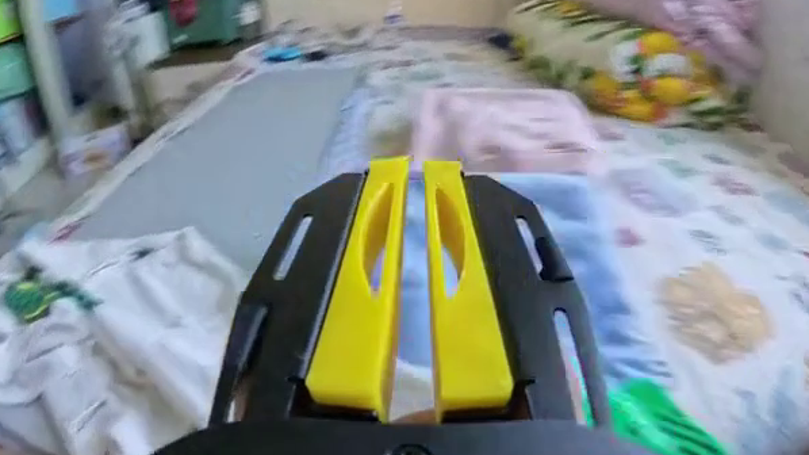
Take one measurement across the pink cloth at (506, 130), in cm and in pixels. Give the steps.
True span ≈ 43.0 cm
Opposite edges: (414, 129), (594, 132)
Span in the image = √((594 - 414)² + (132 - 129)²) = 180 px
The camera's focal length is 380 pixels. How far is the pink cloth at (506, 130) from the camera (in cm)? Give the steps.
Depth = focal length × true span / span in the image = 380 × 43.0 / 180 = 90.8 cm
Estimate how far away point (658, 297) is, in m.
0.603
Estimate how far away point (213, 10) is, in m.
2.261
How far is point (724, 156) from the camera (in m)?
1.109
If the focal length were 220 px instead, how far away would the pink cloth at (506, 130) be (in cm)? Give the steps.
Depth = focal length × true span / span in the image = 220 × 43.0 / 180 = 52.6 cm
